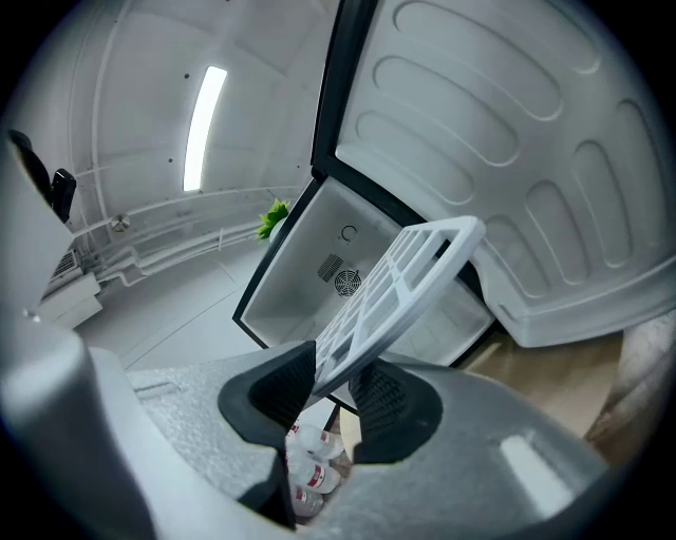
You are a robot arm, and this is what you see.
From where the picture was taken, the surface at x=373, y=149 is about 168mm away.
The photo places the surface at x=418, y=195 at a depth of 181mm.
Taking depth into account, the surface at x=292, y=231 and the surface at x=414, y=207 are 208mm apart.
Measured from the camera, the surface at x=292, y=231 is 284mm away.
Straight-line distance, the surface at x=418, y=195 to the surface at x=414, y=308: 173mm.
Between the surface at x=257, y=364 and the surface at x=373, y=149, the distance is 234mm.
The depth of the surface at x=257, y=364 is 67mm.
